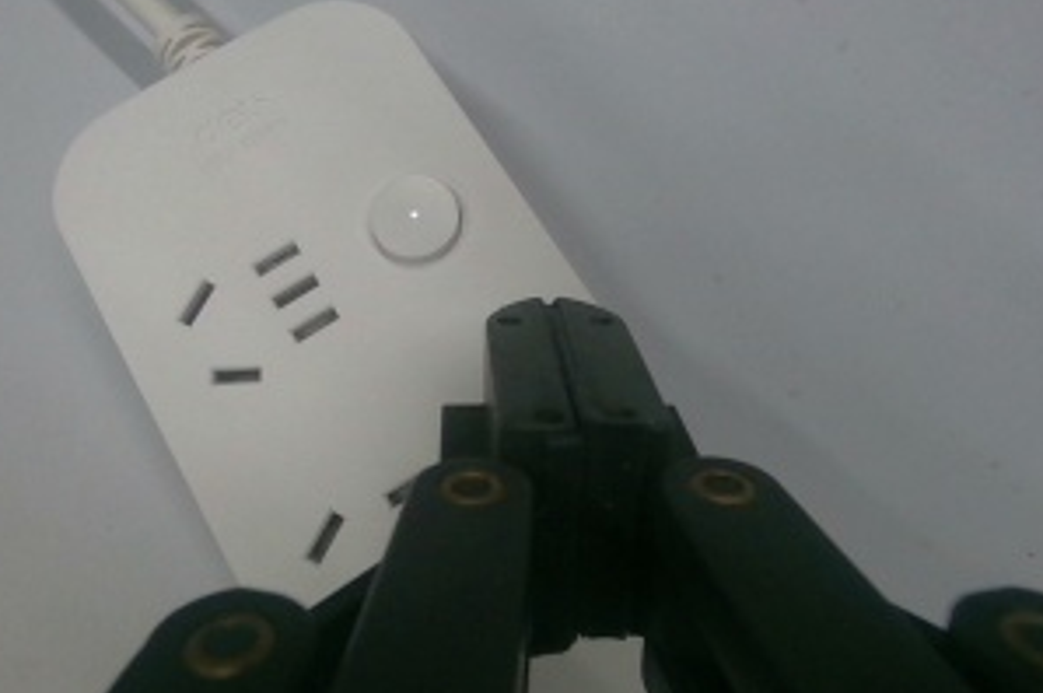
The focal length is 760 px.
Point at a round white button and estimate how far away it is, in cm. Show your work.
Location: (414, 218)
Endpoints: (369, 220), (460, 220)
Span in the image = 460 - 369 = 91 px
Physical span ≈ 1.4 cm
Distance from the camera = focal length · physical span / span in the image = 760 · 1.4 / 91 = 11.7 cm
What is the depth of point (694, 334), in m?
0.147
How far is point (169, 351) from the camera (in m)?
0.118
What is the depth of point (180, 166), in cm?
12.6
